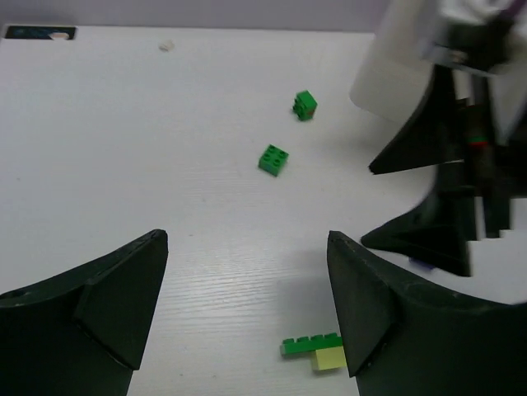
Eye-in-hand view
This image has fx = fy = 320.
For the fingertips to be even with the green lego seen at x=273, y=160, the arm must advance 24.7 cm.
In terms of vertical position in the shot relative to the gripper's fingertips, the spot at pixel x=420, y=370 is further down.
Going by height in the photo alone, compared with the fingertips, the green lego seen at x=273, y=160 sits higher.
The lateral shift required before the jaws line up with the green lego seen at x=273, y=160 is 2.6 cm to the right.
